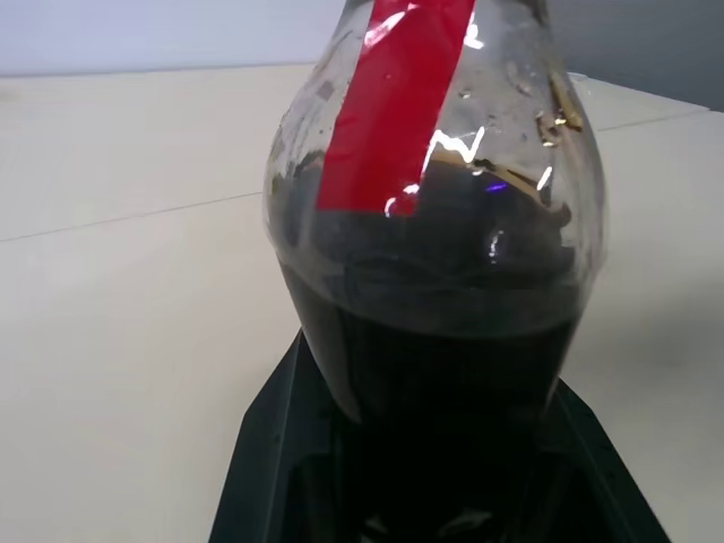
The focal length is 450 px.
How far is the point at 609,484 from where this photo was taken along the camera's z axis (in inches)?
2.42

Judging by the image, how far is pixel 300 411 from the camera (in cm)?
6.4

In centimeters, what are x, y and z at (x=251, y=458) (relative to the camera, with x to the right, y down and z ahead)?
(-1.5, 2.5, 6.0)

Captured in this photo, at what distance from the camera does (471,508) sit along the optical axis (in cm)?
6.5

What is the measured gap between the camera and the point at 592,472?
0.06 meters

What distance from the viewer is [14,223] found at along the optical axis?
0.795 ft

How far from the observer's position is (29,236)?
0.23 metres

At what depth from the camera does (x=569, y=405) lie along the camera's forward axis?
7.4cm

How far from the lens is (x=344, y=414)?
6.5 cm

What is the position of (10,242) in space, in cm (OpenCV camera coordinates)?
(-18.3, -1.7, 22.8)

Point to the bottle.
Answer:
(434, 260)
